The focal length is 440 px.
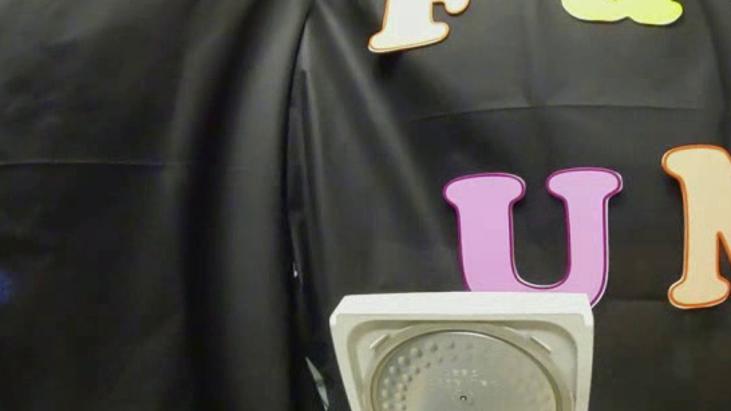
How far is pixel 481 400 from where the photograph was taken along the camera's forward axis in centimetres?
32.4

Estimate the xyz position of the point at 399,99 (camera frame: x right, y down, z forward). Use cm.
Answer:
(5.5, -23.1, 79.8)

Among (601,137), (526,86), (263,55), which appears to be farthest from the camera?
(263,55)

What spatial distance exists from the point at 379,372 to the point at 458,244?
404 mm

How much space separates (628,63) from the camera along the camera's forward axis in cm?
58.7

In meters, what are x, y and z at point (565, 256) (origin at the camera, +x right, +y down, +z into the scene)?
(0.316, 0.086, 0.619)

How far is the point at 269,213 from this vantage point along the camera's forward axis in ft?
2.377

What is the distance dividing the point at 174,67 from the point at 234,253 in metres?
0.356

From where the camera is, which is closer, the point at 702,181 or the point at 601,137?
the point at 702,181

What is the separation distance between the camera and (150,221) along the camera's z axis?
21.68 inches

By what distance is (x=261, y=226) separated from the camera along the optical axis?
28.00 inches

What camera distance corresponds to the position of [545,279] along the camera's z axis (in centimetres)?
63.6

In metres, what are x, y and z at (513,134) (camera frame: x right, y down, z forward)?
(0.238, -0.142, 0.678)

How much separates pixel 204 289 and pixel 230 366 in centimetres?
14.5

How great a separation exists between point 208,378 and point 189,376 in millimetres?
49

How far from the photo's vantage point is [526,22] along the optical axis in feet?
2.235

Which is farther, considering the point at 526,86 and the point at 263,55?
the point at 263,55

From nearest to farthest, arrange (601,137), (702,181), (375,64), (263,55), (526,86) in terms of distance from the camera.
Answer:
(702,181) → (601,137) → (526,86) → (263,55) → (375,64)

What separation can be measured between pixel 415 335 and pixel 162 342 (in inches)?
15.22

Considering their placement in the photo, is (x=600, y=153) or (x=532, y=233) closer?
(x=600, y=153)

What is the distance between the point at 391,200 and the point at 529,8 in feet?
1.589

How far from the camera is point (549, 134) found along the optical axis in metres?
0.645

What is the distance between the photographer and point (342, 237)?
733mm
